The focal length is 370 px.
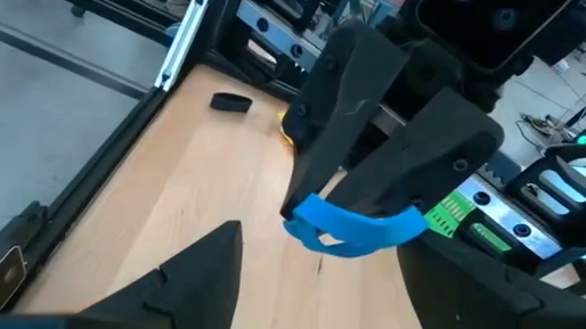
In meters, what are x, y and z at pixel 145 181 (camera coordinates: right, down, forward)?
(-0.152, 0.018, 0.380)

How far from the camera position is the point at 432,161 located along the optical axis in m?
0.125

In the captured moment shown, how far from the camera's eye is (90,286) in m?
0.287

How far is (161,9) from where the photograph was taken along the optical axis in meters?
0.590

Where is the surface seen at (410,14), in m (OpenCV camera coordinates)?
(0.049, -0.063, 0.156)

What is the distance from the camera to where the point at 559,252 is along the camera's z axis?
14.4 centimetres

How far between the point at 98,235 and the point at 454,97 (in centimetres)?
30.6

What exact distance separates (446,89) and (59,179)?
1.368 metres

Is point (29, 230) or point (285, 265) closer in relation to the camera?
point (29, 230)

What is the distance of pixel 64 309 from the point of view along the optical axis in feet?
0.884

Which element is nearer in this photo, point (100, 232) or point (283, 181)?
point (100, 232)

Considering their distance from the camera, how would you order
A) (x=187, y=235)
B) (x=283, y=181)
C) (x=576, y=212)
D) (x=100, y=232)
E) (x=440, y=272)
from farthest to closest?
(x=283, y=181) > (x=187, y=235) > (x=100, y=232) > (x=576, y=212) > (x=440, y=272)

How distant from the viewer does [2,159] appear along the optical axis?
46.45 inches

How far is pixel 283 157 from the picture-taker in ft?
1.648

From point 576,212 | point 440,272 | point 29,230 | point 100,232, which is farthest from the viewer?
point 100,232

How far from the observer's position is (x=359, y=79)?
13.3 cm

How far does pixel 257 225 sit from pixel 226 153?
11.0 cm

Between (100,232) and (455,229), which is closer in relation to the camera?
(455,229)

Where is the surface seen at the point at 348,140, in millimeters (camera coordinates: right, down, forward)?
(17, -7, 115)

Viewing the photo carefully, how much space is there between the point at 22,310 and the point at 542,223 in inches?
12.74

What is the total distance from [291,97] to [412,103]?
0.458 meters

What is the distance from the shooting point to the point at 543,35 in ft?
0.451

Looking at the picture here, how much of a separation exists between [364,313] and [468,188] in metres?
0.270
